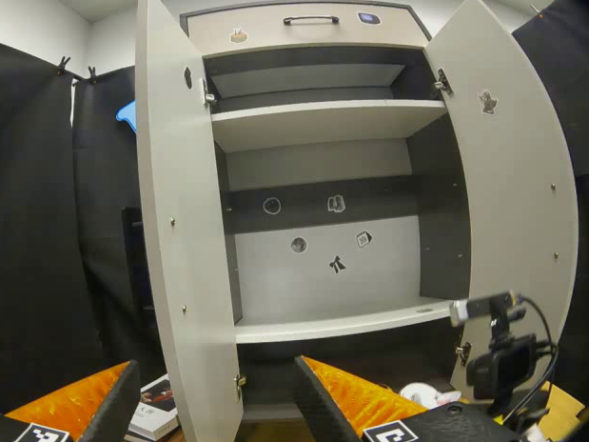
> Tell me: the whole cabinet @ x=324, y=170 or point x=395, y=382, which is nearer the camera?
Point x=395, y=382.
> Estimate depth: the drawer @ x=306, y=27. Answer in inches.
20.8 in.
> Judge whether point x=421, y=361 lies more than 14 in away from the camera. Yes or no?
Yes.
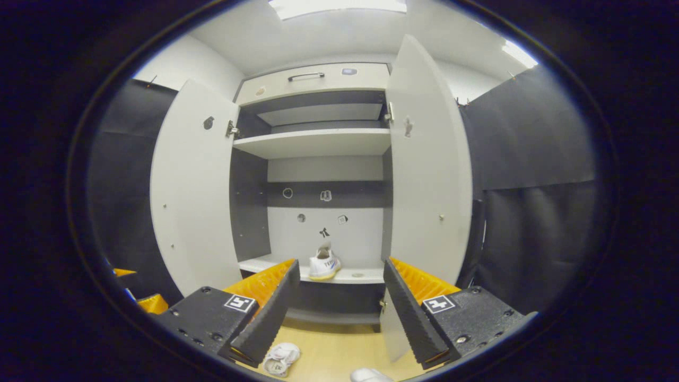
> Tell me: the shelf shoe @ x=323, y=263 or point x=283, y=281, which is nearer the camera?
Point x=283, y=281.
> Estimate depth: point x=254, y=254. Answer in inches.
21.9 in.
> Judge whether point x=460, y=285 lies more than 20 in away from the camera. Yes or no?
Yes.
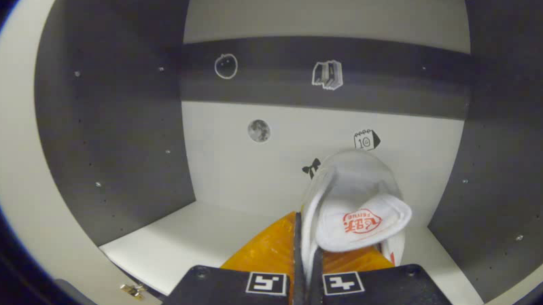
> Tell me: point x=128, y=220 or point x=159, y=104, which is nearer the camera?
Point x=128, y=220.
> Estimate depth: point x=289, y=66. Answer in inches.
11.8 in.
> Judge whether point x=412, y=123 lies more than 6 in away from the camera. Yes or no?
Yes.
